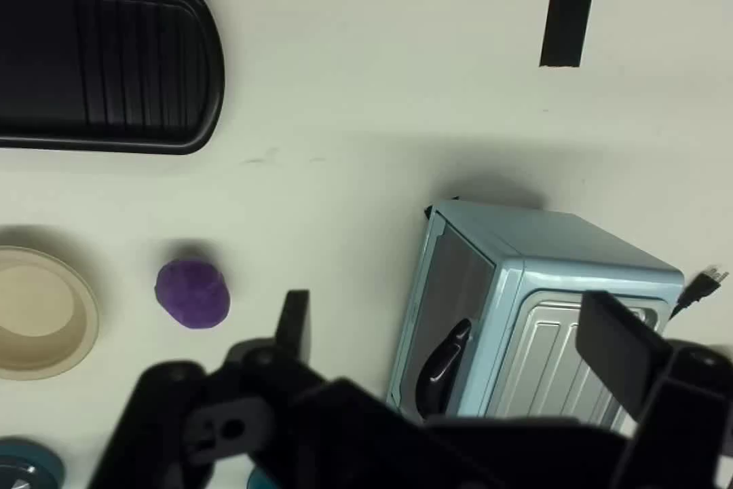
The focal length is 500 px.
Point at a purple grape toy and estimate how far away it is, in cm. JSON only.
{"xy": [193, 294], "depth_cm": 51.6}
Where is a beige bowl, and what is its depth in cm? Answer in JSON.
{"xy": [11, 303], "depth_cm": 54.5}
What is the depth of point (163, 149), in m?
0.499
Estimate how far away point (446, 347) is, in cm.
44.9
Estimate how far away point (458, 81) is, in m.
0.544
